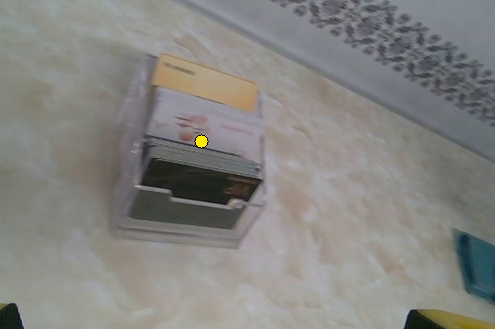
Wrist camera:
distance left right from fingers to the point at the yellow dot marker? 0.3 in to the left
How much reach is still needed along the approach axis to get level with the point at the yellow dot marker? 7.8 in
